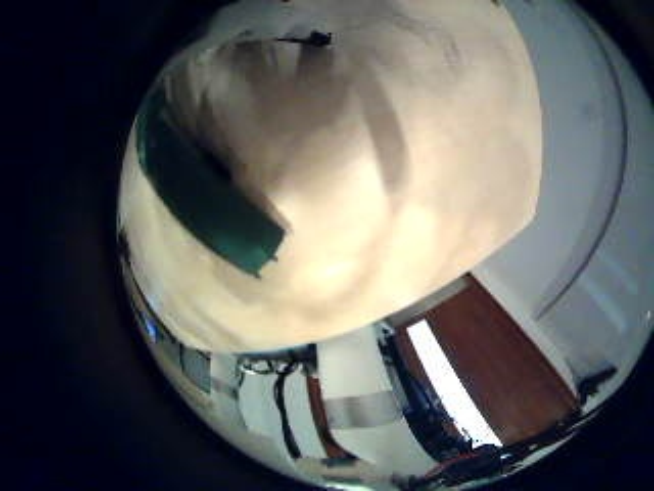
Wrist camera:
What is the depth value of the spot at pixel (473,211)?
5.1in

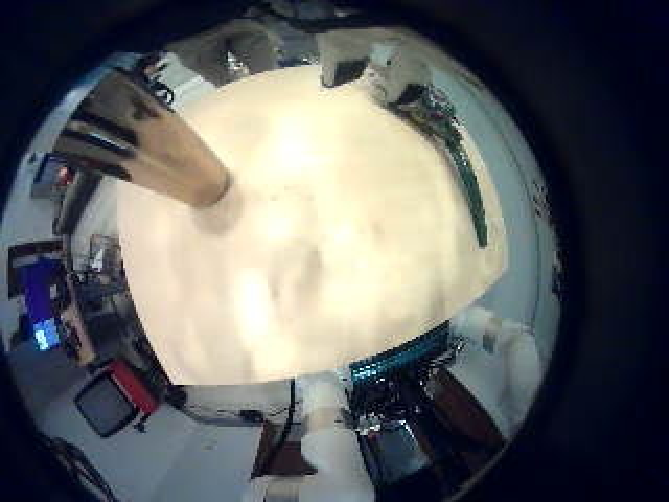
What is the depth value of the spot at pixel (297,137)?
9.1in

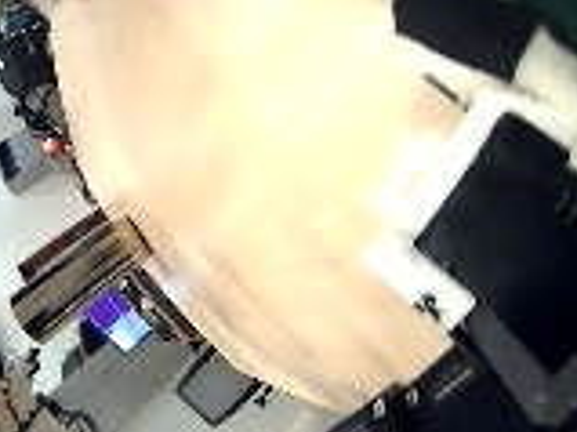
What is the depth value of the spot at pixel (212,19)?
3.9in

